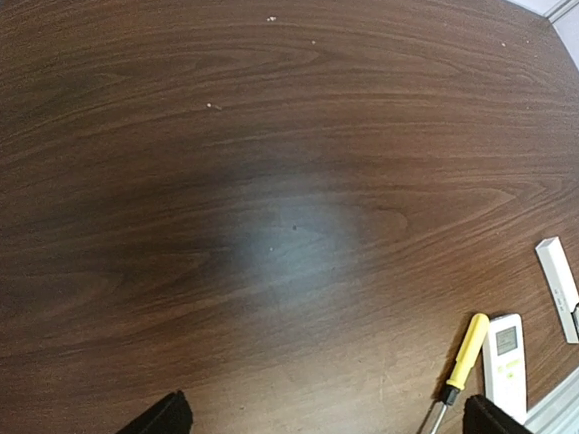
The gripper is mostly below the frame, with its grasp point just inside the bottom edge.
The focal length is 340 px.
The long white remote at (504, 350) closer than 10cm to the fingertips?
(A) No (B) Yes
(A) No

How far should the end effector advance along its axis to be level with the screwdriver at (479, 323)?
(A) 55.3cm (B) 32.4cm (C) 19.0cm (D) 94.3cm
(C) 19.0cm

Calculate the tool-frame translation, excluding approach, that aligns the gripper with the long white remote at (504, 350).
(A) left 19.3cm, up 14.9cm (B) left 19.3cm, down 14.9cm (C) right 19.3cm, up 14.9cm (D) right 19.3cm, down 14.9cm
(D) right 19.3cm, down 14.9cm

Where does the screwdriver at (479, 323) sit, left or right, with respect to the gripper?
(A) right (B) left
(A) right

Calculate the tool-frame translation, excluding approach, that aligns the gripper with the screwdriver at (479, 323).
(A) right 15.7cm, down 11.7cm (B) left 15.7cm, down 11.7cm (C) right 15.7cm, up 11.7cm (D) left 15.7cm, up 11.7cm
(A) right 15.7cm, down 11.7cm

